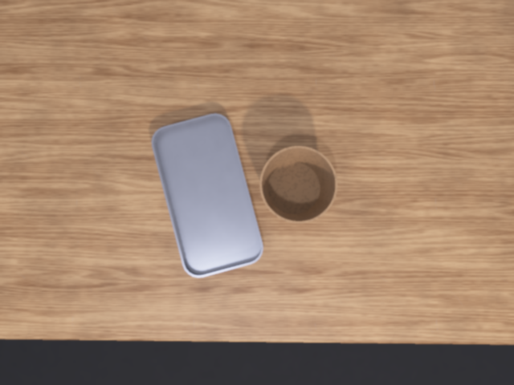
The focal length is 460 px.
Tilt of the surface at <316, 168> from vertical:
10°
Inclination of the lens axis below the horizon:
87°
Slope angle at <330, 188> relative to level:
84°
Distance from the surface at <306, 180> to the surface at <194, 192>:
143 mm
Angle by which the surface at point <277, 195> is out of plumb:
90°
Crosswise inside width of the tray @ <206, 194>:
97 mm
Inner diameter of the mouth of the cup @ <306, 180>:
83 mm
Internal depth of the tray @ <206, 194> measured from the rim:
15 mm
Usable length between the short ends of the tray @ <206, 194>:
189 mm
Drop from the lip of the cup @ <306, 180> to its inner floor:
66 mm
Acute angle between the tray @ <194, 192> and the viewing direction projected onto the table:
15°
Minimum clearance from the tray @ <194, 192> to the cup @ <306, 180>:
19 mm
